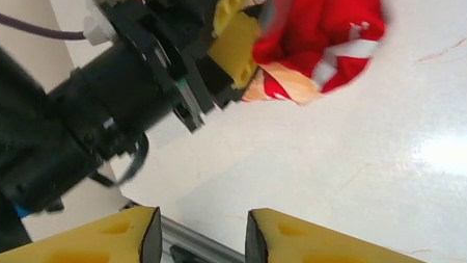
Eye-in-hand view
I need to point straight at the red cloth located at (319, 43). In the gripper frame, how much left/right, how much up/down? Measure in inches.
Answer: right by 2.8; down by 0.8
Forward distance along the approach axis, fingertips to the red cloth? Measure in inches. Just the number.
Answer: 6.7
